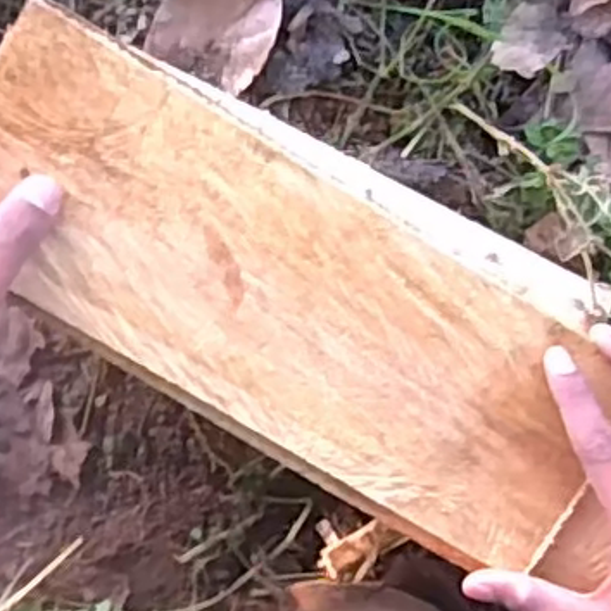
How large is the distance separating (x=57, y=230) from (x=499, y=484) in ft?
0.725

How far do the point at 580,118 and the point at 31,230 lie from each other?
0.907 ft

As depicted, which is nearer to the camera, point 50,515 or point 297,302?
point 297,302

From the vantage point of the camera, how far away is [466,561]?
17.48 inches

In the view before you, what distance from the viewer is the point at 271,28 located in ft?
1.574

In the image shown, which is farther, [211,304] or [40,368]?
[40,368]

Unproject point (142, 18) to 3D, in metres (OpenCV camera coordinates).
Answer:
(-0.085, -0.149, 0.498)

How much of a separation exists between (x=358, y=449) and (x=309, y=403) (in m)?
0.030

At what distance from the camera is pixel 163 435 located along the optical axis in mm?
522

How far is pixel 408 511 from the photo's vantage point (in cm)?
43.5

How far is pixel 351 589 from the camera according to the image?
19.55 inches

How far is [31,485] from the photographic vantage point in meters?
0.531

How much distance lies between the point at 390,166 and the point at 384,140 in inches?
0.88

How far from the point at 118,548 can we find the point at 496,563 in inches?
8.16

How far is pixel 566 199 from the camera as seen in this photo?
17.34 inches

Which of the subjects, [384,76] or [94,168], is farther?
[384,76]

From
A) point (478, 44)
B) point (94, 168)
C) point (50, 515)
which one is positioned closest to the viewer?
point (94, 168)

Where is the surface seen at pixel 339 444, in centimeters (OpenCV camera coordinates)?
(1.5, 6.0, 43.0)

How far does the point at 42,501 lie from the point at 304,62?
0.273 meters

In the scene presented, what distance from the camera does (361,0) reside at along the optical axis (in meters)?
0.486

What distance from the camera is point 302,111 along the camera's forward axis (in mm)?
499

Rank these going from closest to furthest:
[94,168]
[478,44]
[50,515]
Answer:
1. [94,168]
2. [478,44]
3. [50,515]

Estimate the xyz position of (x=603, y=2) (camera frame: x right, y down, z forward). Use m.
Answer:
(0.150, -0.152, 0.481)
